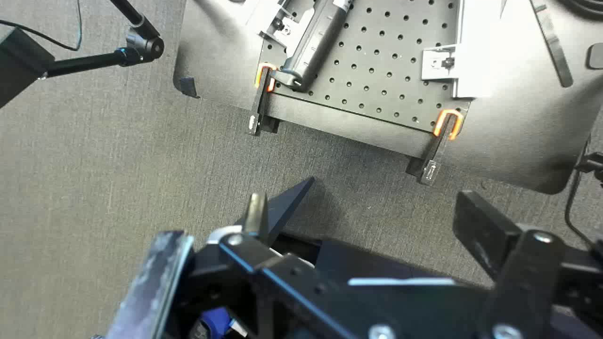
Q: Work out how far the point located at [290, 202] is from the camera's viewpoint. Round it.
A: 88 cm
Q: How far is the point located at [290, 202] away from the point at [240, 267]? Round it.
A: 78 cm
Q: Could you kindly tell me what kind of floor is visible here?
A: The floor looks like grey, textured carpet.
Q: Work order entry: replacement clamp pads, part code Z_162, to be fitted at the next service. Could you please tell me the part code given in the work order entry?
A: The part code given is Z_162.
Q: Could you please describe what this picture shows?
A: Seen from above, a dark table holds a perforated metal plate with orange-and-black clamps at its edge, while dark gripper parts fill the bottom of the view.
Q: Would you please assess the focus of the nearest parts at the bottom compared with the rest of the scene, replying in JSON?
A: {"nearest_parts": "somewhat blurry", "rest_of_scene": "clearer"}
